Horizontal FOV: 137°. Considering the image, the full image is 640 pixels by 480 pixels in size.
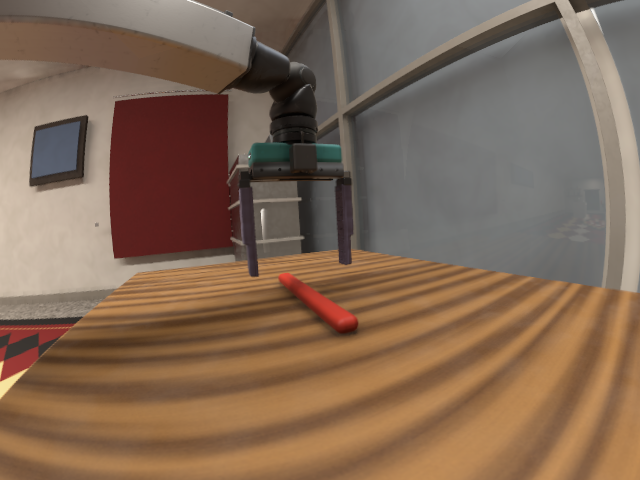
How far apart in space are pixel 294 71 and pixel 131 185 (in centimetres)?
355.0

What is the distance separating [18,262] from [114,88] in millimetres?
3022

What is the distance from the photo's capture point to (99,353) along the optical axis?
0.19 meters

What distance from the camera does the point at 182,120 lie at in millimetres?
3081

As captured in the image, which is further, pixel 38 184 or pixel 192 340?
pixel 38 184

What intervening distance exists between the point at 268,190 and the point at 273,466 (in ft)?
8.71

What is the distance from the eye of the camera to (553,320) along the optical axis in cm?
19.6

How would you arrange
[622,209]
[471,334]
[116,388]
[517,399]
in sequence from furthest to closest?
[622,209] > [471,334] > [116,388] > [517,399]

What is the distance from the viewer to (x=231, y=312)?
13.00 inches

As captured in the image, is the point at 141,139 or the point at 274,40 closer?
the point at 141,139

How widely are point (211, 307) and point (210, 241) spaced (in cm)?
329.4

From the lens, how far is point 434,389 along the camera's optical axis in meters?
0.15

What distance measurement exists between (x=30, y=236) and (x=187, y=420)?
183.94 inches

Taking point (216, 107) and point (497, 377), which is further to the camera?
point (216, 107)

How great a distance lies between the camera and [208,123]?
3.24m

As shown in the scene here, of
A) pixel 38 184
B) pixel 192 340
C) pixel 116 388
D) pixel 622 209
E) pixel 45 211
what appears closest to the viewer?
pixel 116 388

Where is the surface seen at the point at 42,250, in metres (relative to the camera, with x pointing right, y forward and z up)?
(-4.010, 2.378, -0.152)

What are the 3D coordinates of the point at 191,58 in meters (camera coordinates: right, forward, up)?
(-0.137, 0.217, 0.193)

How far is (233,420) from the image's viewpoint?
131 mm

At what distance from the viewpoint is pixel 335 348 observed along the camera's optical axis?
22.5 cm

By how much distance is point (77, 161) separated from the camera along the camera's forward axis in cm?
246.4

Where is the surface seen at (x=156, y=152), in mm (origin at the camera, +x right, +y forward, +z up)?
(-2172, 2973, 1162)

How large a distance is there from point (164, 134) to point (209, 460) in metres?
3.86
